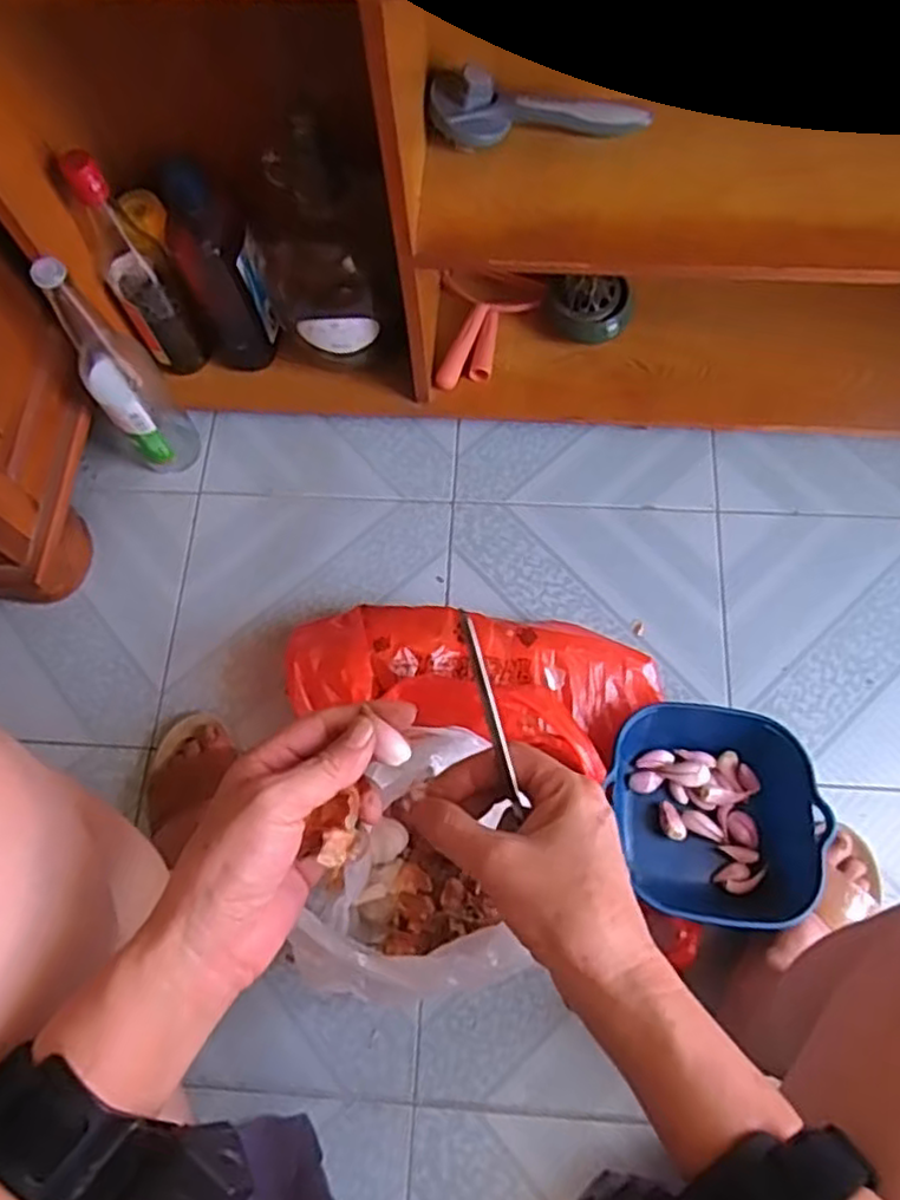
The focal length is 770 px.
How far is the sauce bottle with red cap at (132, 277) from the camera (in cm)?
78.8
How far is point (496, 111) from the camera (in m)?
0.66
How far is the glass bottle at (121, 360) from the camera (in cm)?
78.8
